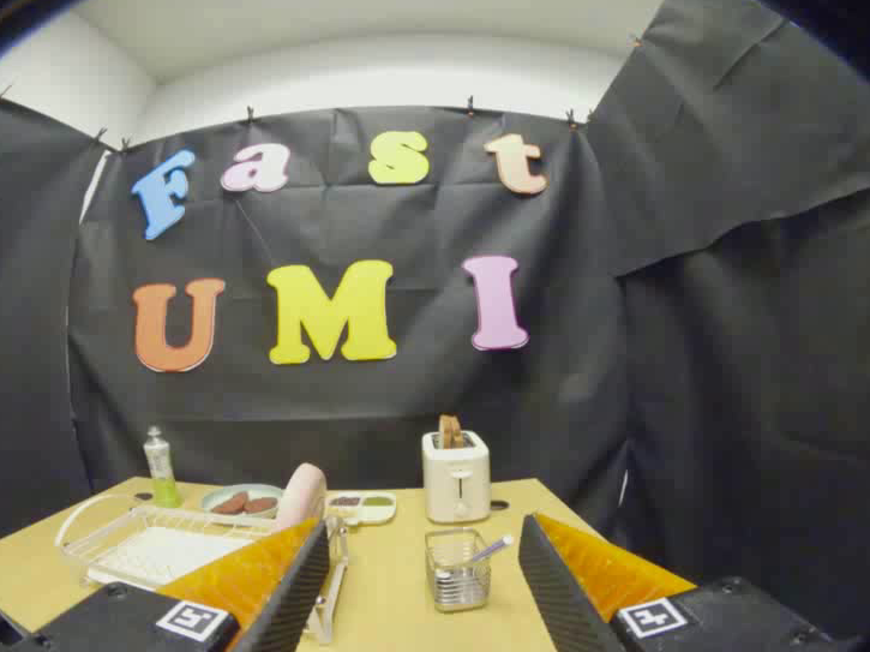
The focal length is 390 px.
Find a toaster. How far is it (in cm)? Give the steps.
Pixel: (454, 479)
Opposite edges: (424, 479), (490, 474)
Apparent span = sqrt((490 - 424)**2 + (479 - 474)**2) = 66 px
True span ~ 12.4 cm
Depth = focal length * true span / apparent span = 390 * 12.4 / 66 = 73.3 cm
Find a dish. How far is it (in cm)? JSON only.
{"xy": [239, 498], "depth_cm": 78.5}
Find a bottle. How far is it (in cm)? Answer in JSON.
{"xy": [162, 468], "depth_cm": 69.9}
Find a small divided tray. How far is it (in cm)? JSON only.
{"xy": [361, 506], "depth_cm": 78.6}
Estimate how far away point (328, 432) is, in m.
1.004
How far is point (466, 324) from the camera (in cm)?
105.9
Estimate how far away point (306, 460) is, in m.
0.993
